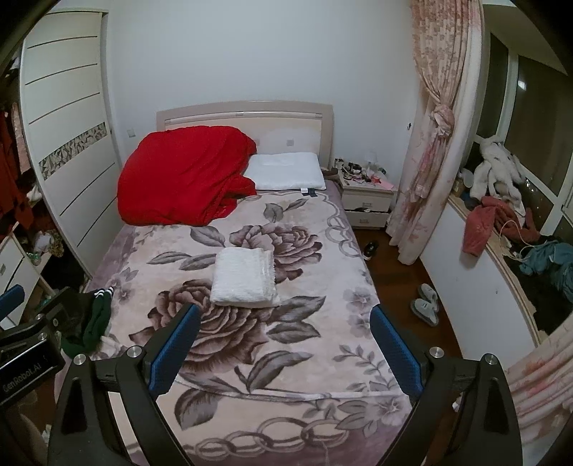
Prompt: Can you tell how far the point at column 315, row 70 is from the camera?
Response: around 1128 millimeters

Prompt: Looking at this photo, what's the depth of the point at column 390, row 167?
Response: around 1621 millimeters

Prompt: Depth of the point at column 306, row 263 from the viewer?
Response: around 968 millimeters

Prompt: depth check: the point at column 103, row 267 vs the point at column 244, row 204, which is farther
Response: the point at column 244, row 204

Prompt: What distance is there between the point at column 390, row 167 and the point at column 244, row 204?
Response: around 1264 millimeters

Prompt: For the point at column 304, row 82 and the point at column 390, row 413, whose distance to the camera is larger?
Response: the point at column 304, row 82

